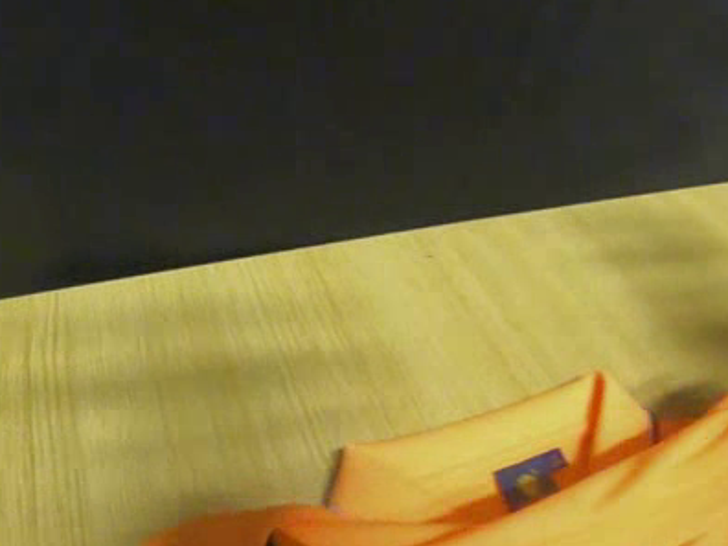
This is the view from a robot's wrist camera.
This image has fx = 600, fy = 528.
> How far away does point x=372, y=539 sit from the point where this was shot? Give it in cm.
22.0cm.
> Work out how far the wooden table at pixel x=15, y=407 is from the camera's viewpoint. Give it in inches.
10.3in.
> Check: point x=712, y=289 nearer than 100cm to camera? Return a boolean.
True
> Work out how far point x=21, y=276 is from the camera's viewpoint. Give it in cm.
31.4cm.
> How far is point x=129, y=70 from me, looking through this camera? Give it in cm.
24.4cm.
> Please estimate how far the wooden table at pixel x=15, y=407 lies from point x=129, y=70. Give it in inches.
8.1in.
